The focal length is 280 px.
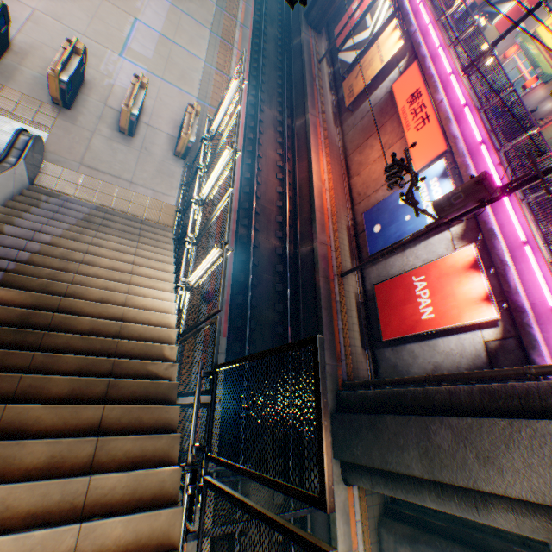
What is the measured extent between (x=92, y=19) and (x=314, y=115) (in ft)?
41.0

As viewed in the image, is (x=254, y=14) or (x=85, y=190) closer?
(x=85, y=190)

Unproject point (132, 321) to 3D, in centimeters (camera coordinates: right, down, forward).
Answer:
(-283, 89, 543)

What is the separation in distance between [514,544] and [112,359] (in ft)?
37.0

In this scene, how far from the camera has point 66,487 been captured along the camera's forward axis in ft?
9.69

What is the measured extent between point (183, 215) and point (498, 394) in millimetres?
10925

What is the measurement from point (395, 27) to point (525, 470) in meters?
21.3

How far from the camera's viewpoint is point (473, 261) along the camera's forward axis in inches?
376

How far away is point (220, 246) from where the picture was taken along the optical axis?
16.6 feet

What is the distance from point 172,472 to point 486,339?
10.2 metres

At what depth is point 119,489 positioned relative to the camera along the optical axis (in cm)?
317

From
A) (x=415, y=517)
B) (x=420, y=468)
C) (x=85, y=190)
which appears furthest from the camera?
(x=415, y=517)

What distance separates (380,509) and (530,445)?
710 cm

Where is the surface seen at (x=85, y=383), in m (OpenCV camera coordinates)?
(-2.72, 1.54, 3.95)

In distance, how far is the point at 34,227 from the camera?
253 inches

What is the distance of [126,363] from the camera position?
14.8ft

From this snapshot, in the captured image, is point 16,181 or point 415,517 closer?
point 16,181

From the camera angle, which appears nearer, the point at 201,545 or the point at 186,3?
the point at 201,545

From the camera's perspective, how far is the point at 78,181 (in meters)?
8.77

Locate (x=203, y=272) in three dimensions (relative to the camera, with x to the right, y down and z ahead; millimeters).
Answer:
(-1522, -64, 5832)

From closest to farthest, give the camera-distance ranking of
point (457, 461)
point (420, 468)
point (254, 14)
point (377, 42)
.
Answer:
point (457, 461) < point (420, 468) < point (377, 42) < point (254, 14)

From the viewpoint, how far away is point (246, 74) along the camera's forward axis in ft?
52.6

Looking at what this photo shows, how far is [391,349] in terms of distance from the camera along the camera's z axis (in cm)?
1221
